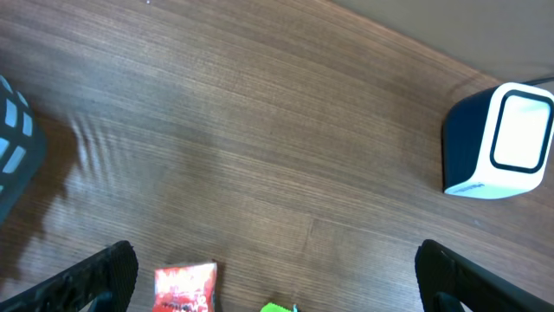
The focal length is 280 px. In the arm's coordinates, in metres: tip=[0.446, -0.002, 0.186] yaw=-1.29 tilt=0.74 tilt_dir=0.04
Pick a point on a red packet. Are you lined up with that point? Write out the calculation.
Red packet: at (185, 282)
Spot straight below the gripper: (232, 237)
Error right in the picture ≈ -0.040 m
Error up in the picture ≈ -0.036 m
Picture right, in the arm's axes = (cos(yaw), sin(yaw)) = (cos(-1.29), sin(-1.29)) = (0.277, -0.961)
Picture up, in the arm's axes = (-sin(yaw), cos(yaw)) = (0.961, 0.277)
Move = error right * picture right + error up * picture up = -0.040 * (0.277, -0.961) + (-0.036) * (0.961, 0.277) = (-0.046, 0.028) m
New position = tip + move = (0.446, -0.002) + (-0.046, 0.028) = (0.400, 0.026) m
Distance to move = sqrt((-0.046)^2 + 0.028^2) = 0.054 m
Lined up (within 0.02 m)? 0.054 >= 0.02, so no
